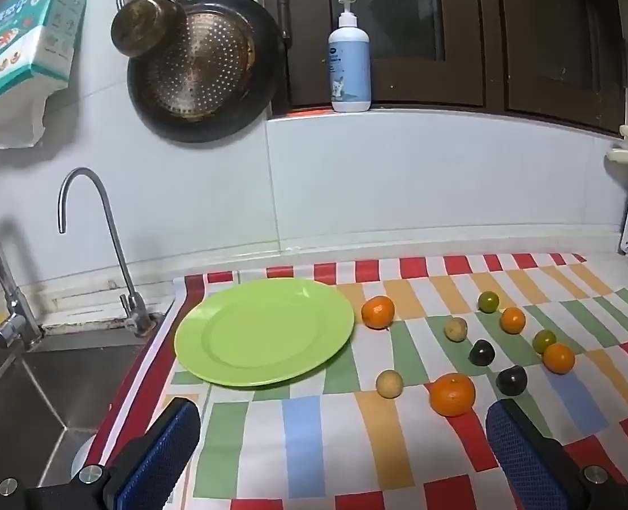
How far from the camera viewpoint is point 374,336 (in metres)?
0.39

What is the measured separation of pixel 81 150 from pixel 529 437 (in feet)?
2.04

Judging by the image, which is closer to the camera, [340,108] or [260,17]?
[260,17]

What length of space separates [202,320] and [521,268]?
50.2cm

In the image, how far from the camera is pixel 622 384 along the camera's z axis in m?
0.24

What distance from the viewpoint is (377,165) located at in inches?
19.57

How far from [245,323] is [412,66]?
1.554 ft

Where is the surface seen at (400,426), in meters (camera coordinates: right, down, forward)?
(0.073, 0.145, 0.263)

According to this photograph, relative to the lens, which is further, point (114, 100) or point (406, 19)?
point (406, 19)

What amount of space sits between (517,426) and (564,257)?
0.60 m

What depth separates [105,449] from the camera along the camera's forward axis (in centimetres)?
25.3

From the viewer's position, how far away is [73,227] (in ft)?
1.65

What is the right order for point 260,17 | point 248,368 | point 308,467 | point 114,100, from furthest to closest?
1. point 114,100
2. point 260,17
3. point 248,368
4. point 308,467

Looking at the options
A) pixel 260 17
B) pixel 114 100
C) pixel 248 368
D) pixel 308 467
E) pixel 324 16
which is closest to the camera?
pixel 308 467

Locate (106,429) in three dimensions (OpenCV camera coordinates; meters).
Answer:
(-0.219, 0.168, 0.277)

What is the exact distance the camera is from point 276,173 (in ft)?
1.63

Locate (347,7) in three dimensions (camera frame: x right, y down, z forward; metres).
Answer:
(0.039, -0.370, 0.417)

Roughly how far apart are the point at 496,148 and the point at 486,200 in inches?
3.55

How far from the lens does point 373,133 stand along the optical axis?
1.567ft

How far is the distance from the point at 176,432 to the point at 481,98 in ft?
2.08

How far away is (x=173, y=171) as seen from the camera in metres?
0.48

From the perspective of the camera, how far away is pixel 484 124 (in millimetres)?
471

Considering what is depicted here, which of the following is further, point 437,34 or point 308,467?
point 437,34
